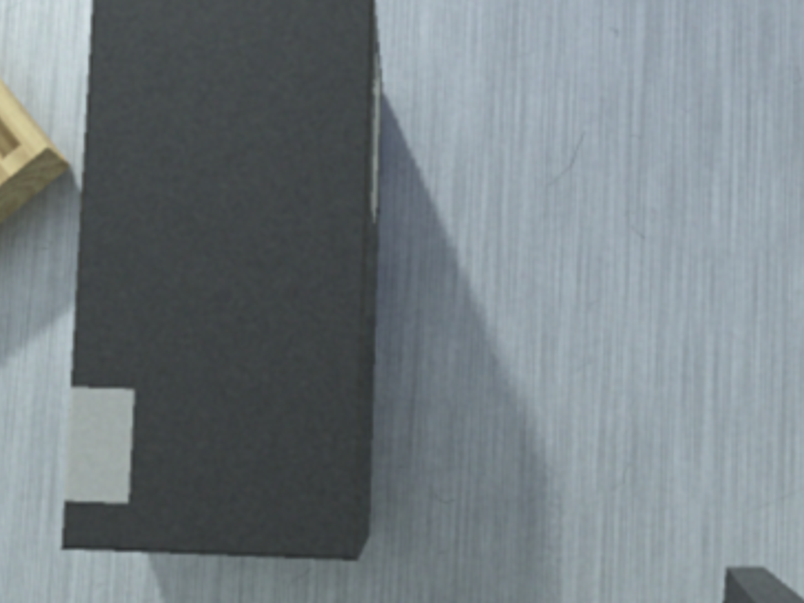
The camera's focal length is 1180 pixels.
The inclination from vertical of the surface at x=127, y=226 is 90 degrees.
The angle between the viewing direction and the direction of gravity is 7 degrees.
